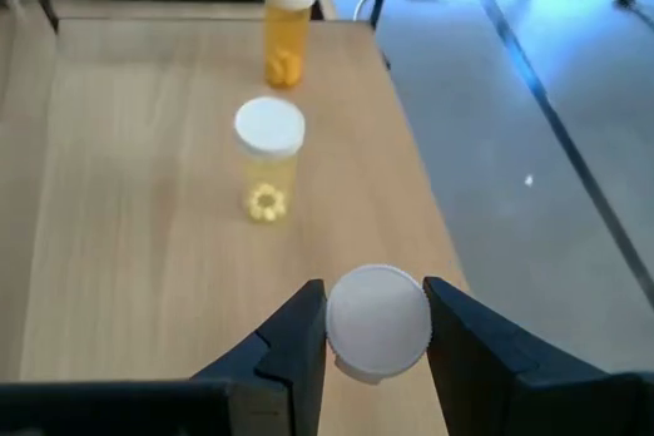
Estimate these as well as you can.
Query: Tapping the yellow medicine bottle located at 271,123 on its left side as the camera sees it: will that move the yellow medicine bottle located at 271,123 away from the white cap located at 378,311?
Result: no
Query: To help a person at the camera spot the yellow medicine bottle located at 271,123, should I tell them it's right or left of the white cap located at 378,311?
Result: left
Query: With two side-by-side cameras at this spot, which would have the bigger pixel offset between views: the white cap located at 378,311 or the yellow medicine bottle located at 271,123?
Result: the white cap
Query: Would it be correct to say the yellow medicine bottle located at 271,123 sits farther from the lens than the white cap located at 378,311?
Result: yes
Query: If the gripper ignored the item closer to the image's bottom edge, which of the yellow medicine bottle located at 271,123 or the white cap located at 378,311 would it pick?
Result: the yellow medicine bottle
